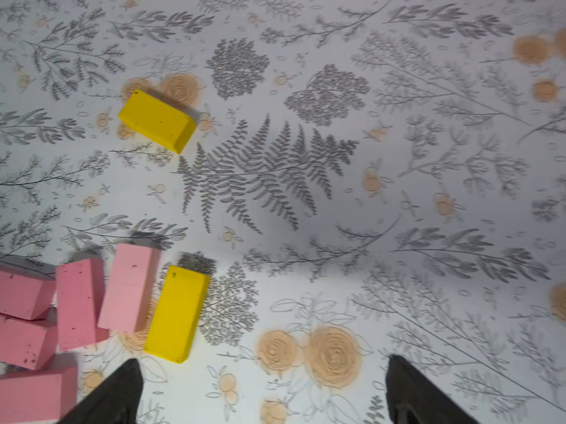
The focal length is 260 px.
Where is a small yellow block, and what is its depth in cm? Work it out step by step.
Position in the image: (149, 115)
Endpoints: (126, 104), (189, 138)
Span in the image = sqrt((189 - 126)^2 + (138 - 104)^2) = 72 px
Actual span ≈ 6.4 cm
Depth = focal length * actual span / span in the image = 260 * 6.4 / 72 = 23.1 cm
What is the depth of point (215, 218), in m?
0.219
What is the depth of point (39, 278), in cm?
20.6
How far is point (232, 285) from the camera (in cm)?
20.7
